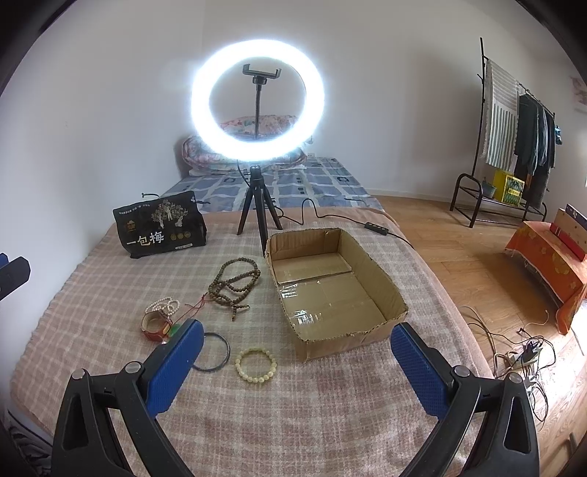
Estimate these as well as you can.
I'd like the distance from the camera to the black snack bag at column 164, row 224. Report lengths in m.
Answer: 0.486m.
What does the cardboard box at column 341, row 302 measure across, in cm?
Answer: 18.3cm.
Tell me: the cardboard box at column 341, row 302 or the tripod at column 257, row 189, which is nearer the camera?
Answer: The cardboard box.
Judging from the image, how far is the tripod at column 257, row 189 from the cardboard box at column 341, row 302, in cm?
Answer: 29.8cm.
